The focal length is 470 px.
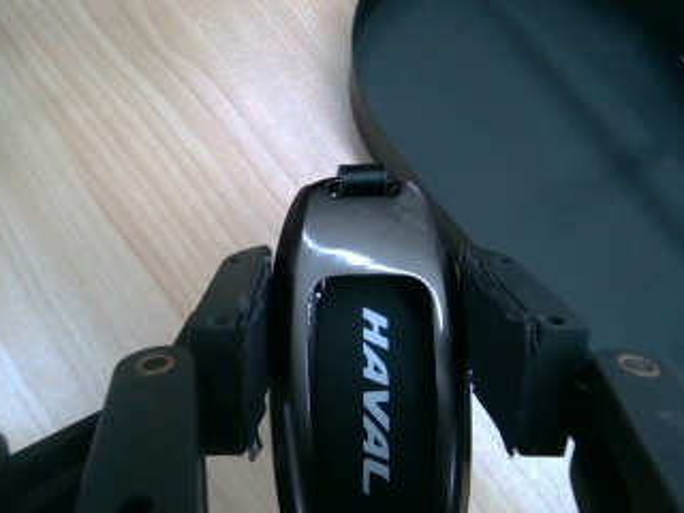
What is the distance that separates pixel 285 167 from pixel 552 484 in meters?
0.174

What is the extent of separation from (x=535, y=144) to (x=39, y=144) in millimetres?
230

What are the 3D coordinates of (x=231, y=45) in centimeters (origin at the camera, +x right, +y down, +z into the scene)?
(-5.4, -10.2, 22.3)

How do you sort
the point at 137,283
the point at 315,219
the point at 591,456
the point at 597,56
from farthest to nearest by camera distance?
the point at 597,56, the point at 137,283, the point at 315,219, the point at 591,456

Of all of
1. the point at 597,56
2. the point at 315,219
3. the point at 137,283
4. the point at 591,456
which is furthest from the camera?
the point at 597,56

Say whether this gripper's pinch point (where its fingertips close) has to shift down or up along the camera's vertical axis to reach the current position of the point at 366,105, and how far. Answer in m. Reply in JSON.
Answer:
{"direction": "up", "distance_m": 0.071}

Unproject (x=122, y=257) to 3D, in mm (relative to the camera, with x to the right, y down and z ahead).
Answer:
(-97, 0, 201)

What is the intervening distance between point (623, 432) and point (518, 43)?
21.7 cm

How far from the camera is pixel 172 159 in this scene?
0.691ft

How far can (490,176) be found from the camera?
213mm

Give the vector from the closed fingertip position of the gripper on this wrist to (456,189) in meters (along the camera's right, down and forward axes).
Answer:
(0.046, -0.037, 0.099)

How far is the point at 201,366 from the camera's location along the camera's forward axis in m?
0.070

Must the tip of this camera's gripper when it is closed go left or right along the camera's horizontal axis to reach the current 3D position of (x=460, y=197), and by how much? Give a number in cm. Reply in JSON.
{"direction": "right", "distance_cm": 4.8}

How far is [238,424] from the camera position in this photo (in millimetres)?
72

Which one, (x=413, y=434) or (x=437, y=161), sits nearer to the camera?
(x=413, y=434)

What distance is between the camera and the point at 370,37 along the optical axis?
0.738ft

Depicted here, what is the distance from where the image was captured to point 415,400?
83 millimetres

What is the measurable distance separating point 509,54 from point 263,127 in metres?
0.123

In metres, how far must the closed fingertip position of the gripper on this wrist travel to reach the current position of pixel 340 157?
0.114

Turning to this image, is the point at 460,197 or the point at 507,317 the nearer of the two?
the point at 507,317

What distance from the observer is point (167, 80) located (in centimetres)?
21.8

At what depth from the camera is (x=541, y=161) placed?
0.215 meters

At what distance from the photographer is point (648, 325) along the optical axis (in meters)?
0.202

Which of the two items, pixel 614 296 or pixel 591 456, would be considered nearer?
pixel 591 456

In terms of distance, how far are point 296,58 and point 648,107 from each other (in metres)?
0.168

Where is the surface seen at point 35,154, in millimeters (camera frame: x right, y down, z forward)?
(-142, -47, 209)

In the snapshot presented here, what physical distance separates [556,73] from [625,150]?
0.158ft
